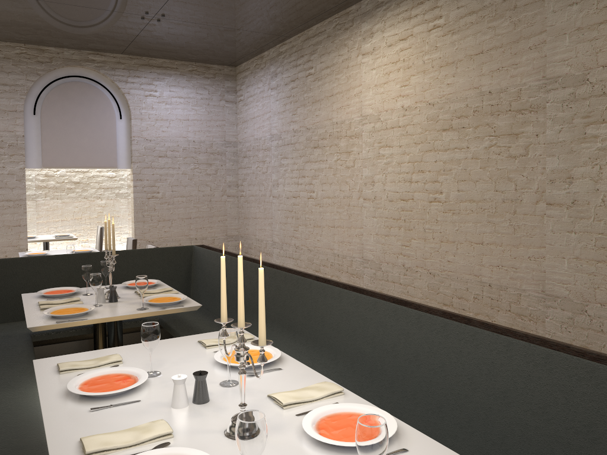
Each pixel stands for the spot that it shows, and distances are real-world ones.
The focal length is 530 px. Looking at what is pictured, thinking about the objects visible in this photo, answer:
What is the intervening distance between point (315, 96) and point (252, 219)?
9.50 ft

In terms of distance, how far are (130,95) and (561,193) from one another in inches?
282

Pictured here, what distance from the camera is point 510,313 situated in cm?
468

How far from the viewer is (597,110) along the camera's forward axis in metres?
3.94

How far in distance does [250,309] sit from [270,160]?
16.2 feet

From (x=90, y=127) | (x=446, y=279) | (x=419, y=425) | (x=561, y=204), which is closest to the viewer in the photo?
(x=419, y=425)

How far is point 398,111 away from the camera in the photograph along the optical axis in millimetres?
5914

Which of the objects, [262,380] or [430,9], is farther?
[430,9]

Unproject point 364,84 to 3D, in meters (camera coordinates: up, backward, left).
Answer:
(1.49, -6.44, -0.75)

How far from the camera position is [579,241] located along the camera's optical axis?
4.10 metres

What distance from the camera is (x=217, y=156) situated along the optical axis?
978 centimetres

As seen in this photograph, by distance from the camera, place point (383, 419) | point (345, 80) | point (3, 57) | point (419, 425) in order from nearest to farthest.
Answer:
1. point (383, 419)
2. point (419, 425)
3. point (345, 80)
4. point (3, 57)

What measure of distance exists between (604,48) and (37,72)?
7825 millimetres

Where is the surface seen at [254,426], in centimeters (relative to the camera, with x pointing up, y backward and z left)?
(-57, -135, 13)

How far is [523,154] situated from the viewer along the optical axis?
451 centimetres

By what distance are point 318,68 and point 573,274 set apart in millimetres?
4503

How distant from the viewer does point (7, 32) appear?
7.58 metres

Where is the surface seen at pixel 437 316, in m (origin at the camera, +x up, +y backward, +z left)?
(-0.50, -2.36, -0.60)

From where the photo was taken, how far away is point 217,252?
479 cm

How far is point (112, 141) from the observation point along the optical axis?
8927 millimetres

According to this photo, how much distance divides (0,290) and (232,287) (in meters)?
2.02

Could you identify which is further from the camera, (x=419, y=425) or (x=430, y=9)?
(x=430, y=9)
